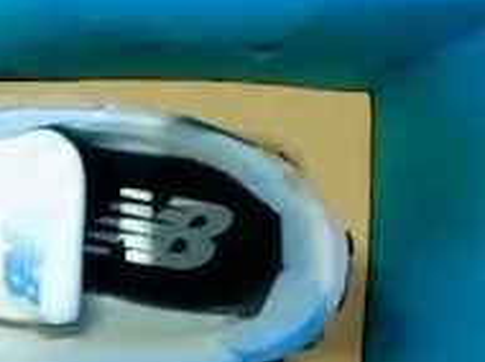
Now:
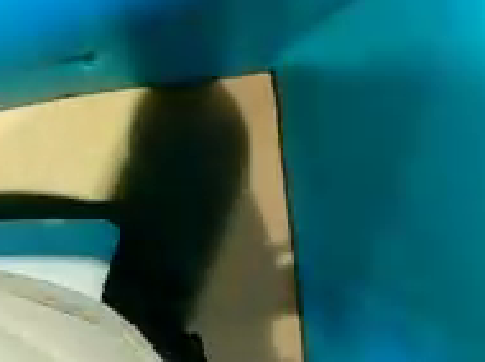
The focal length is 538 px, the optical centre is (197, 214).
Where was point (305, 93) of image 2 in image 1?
[400, 110]
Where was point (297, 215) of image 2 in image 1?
[378, 211]
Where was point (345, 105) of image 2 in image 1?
[434, 116]
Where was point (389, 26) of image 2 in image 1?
[474, 64]
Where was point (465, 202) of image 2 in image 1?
out of view
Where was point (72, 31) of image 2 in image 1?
[278, 30]
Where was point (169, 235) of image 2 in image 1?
hidden
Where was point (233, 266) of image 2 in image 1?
hidden
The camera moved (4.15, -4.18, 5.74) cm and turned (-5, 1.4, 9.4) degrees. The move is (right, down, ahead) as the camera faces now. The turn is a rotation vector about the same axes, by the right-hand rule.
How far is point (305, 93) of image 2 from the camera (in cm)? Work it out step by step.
In image 1: (400, 110)
Lens distortion: too large to triangulate
Depth ≈ 16.9 cm
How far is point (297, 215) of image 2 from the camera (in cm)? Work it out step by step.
In image 1: (378, 211)
Lens distortion: too large to triangulate
Depth ≈ 19.6 cm
